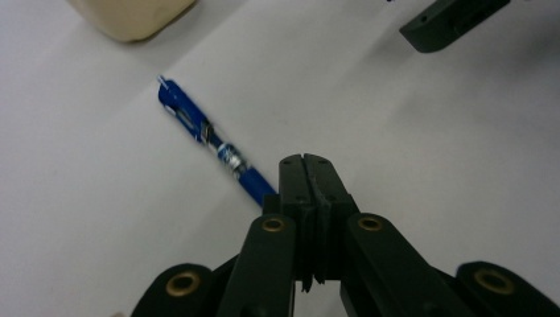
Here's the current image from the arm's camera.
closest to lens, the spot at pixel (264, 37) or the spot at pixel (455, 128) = the spot at pixel (455, 128)
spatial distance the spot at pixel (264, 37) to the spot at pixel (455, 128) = 139 mm
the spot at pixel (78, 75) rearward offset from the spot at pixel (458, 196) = 64 mm
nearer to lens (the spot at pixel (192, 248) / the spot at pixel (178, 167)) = the spot at pixel (192, 248)
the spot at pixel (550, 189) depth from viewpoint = 141 mm
